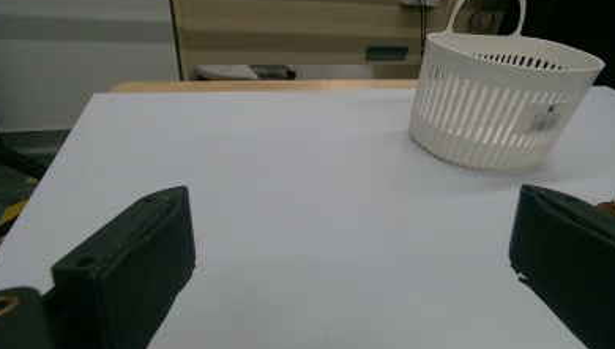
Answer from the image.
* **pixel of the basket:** column 500, row 106
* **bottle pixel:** bottle not visible
